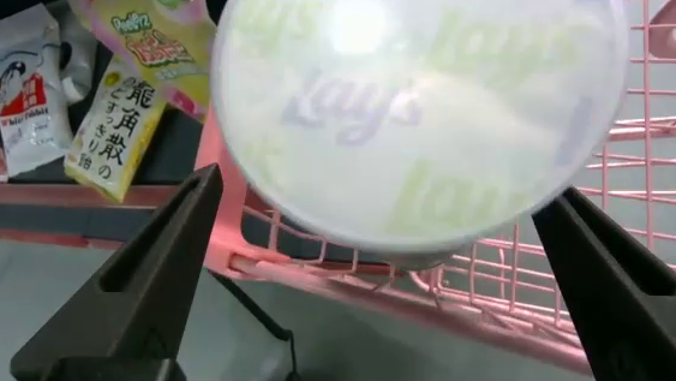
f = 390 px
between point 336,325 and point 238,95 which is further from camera point 336,325
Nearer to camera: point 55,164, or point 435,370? point 55,164
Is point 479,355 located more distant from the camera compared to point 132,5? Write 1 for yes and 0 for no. 1
